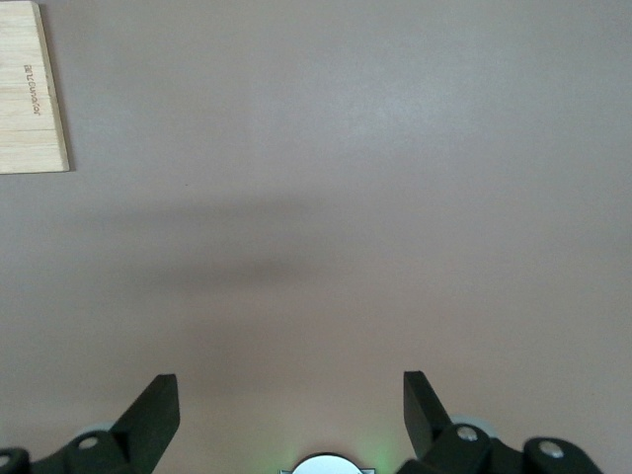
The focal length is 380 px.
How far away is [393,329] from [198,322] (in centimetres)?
34.0

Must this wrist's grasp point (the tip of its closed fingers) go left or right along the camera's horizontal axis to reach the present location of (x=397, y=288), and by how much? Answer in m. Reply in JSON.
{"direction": "right", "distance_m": 0.144}

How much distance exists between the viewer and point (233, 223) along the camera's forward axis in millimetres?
625

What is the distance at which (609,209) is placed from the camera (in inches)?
24.07

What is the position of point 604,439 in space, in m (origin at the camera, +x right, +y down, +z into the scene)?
(0.535, 0.376, 0.708)

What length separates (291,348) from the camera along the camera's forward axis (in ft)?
2.216

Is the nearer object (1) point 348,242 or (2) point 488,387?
(1) point 348,242

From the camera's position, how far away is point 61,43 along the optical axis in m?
0.566

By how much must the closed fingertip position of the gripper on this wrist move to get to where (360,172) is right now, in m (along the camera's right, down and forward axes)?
(0.078, -0.164, 0.440)

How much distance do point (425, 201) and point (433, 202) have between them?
0.013m

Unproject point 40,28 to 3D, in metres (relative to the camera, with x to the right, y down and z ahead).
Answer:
(-0.406, -0.308, 0.556)

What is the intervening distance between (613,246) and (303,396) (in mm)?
589

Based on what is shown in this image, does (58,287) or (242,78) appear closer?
(242,78)

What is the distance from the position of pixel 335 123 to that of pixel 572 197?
1.304 feet

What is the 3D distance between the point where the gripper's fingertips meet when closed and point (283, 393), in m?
0.580

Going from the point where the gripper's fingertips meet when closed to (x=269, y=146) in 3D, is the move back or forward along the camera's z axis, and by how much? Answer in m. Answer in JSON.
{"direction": "forward", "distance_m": 0.433}

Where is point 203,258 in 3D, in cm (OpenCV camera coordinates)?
(-19.2, 3.3, 64.0)

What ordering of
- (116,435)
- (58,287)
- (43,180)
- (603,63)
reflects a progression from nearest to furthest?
(116,435) < (603,63) < (43,180) < (58,287)

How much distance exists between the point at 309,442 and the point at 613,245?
0.636m

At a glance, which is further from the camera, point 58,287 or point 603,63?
point 58,287

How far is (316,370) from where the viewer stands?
2.247 ft

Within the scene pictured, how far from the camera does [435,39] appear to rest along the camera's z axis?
0.559 m

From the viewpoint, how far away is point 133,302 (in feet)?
2.166

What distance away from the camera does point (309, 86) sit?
0.576 metres

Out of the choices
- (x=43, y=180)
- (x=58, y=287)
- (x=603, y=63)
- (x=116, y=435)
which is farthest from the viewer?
(x=58, y=287)

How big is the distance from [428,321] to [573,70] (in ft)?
1.471

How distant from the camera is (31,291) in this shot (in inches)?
25.91
